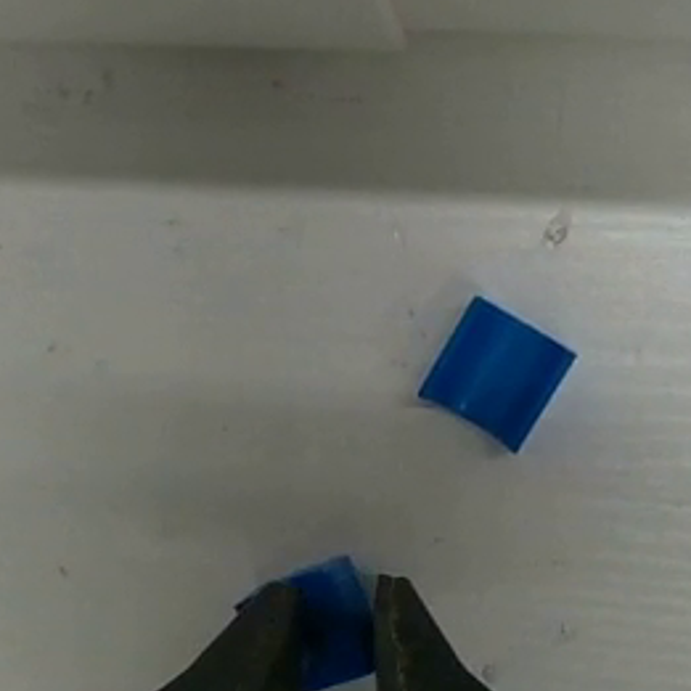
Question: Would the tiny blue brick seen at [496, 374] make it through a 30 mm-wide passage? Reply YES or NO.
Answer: YES

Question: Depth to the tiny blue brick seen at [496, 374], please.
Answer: That's 14.4 cm.

